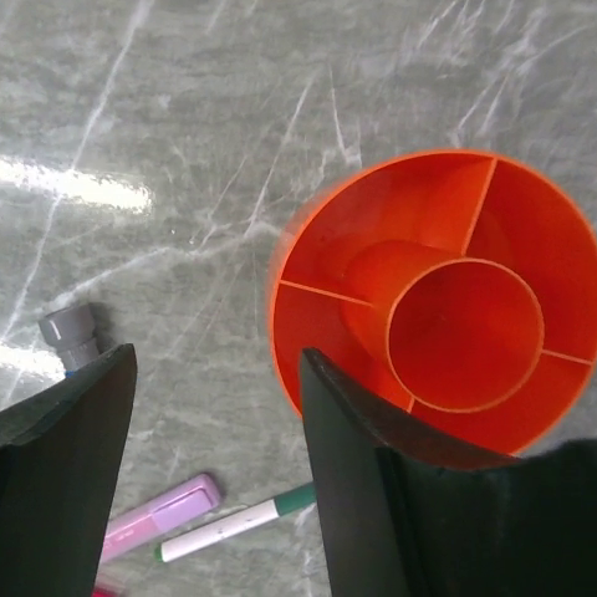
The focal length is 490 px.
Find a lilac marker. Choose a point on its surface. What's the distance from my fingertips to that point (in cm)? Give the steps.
Where the fingertips would meet: pixel (214, 356), depth ~ 14.9 cm
Lilac marker: pixel (195, 496), depth ~ 31.8 cm
Ahead = object depth - fingertip depth = 31.8 - 14.9 = 16.9 cm
Right of the fingertips ~ -1.8 cm
Down from the fingertips ~ 11.3 cm
Distance = sqrt(ahead**2 + right**2 + down**2) = sqrt(16.9**2 + (-1.8)**2 + 11.3**2) = 20.4 cm
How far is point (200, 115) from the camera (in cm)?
30.0
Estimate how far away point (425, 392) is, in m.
0.204
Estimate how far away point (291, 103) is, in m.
0.295
